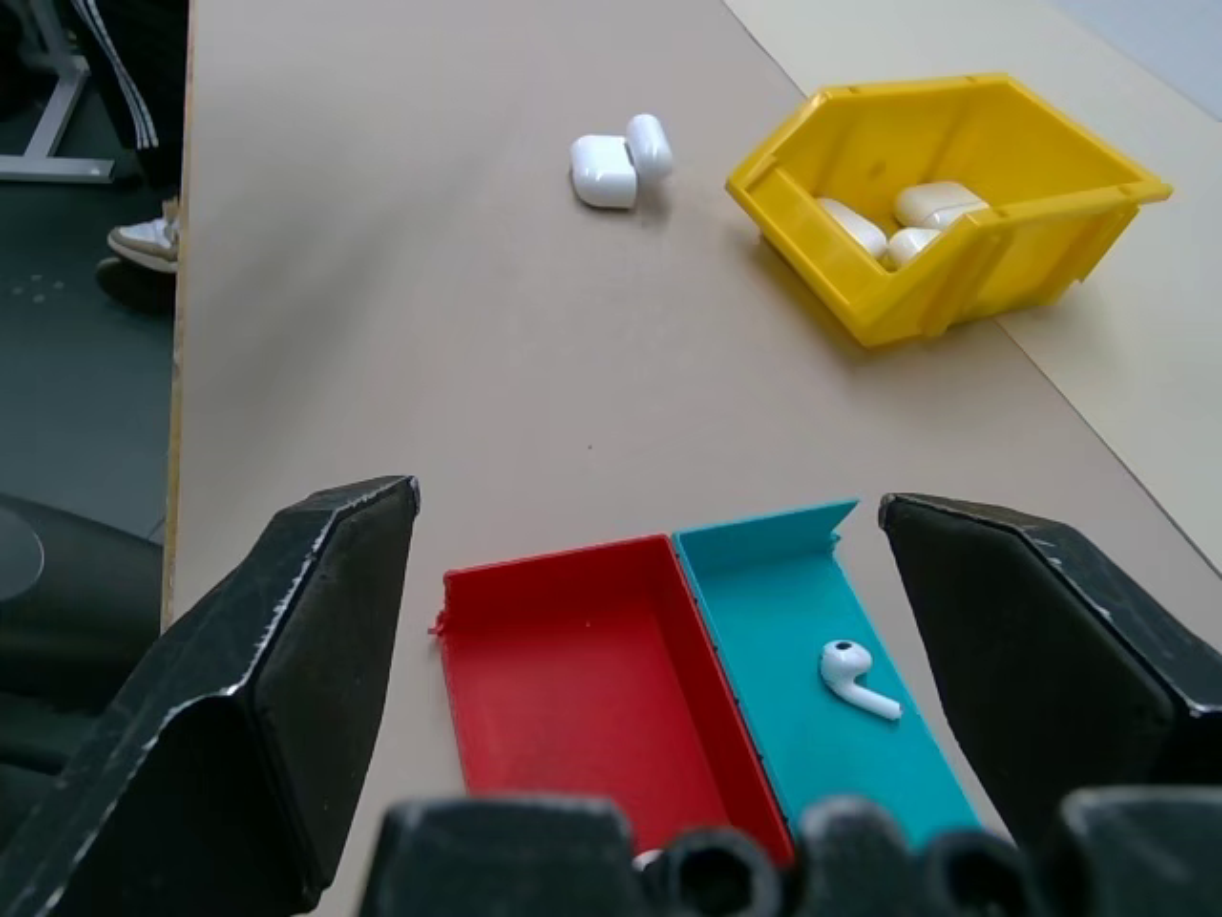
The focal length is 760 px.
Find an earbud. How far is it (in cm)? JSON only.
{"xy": [846, 660], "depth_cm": 23.9}
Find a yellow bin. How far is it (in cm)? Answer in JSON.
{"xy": [961, 138], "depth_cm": 42.8}
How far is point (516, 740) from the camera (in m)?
0.219
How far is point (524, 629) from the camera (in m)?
0.237
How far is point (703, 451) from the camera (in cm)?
30.5
